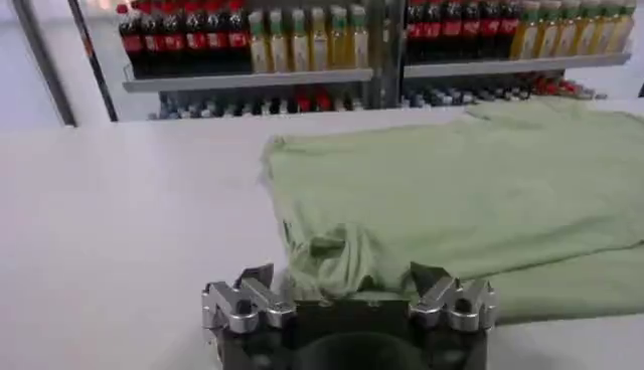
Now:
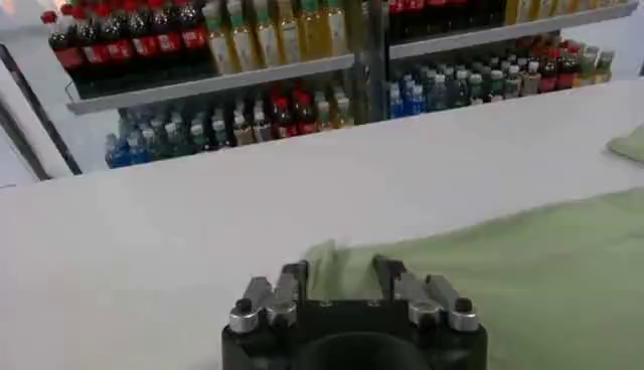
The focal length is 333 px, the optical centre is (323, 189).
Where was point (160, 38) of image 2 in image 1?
[209, 36]
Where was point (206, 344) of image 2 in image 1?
[252, 200]
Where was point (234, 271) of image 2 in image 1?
[270, 173]
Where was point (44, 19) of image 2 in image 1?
[118, 10]
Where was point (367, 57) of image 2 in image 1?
[384, 74]
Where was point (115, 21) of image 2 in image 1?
[174, 18]
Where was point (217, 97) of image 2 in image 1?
[249, 94]
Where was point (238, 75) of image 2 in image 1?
[271, 75]
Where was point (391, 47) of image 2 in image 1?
[406, 67]
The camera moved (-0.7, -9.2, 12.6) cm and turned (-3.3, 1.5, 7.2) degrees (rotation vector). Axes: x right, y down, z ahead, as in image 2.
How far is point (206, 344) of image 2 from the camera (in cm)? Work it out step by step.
Same point in image 1: (252, 200)
Lens distortion: small
Without the rotation = (252, 200) rotated by (3.3, -1.5, -7.2) degrees = (244, 190)
Shift in y = 190 - 344 = -154 px
Pixels from centre = 190 - 189 = 1 px
Depth = (focal length · move down - pixels from centre · move ahead) / shift = (333 · (-9.2) - 1 · 12.6) / (-154) = (-3063.6 - 12.6) / (-154) = -3076.2 / (-154) = 20.0 cm
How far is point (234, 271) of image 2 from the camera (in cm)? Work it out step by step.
Same point in image 1: (270, 173)
Lens distortion: small
Without the rotation = (270, 173) rotated by (3.3, -1.5, -7.2) degrees = (258, 161)
Shift in y = 161 - 271 = -110 px
Pixels from centre = 161 - 189 = -28 px
Depth = (focal length · move down - pixels from centre · move ahead) / shift = (333 · (-9.2) - (-28) · 12.6) / (-110) = (-3063.6 - (-352.8)) / (-110) = -2710.8 / (-110) = 24.6 cm
